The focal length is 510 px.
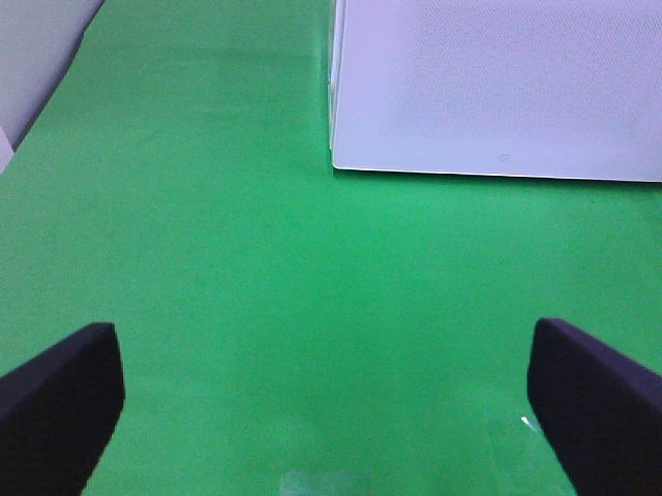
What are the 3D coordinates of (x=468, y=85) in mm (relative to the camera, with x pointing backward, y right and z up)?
(-467, 126, 128)

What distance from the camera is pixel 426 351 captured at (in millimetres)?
399

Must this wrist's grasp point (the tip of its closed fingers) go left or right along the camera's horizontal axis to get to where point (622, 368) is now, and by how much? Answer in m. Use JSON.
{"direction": "right", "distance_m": 0.055}

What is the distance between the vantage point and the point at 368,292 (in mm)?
432

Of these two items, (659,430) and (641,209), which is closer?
(659,430)

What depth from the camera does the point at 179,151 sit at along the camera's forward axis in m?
0.542

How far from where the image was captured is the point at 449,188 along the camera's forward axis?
1.729 feet

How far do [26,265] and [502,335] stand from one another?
404mm

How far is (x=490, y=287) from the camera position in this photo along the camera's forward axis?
45.0cm

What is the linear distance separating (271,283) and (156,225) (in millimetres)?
126

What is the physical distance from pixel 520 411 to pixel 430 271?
0.439 feet

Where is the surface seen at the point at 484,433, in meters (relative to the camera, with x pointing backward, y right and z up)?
(-0.360, 0.109, -0.146)

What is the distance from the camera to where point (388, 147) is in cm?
51.8

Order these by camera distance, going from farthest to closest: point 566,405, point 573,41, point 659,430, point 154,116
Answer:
point 154,116 > point 573,41 > point 566,405 > point 659,430

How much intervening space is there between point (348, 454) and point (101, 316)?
8.74 inches

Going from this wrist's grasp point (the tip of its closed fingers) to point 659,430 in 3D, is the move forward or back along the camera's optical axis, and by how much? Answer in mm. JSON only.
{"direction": "back", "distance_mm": 41}

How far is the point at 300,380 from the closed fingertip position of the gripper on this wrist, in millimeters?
274

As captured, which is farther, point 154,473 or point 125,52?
point 125,52

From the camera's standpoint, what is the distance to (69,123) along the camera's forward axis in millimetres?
569

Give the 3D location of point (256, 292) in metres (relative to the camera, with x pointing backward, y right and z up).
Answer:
(-0.428, -0.061, -0.057)

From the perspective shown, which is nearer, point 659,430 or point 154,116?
point 659,430

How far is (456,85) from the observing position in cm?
46.7

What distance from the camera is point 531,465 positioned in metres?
0.347

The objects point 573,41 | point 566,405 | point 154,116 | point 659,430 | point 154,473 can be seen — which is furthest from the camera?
point 154,116

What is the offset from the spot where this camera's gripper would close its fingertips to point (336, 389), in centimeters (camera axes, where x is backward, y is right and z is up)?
(-25.6, 0.6, -8.9)

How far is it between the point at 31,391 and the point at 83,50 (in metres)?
0.688

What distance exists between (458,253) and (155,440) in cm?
29.3
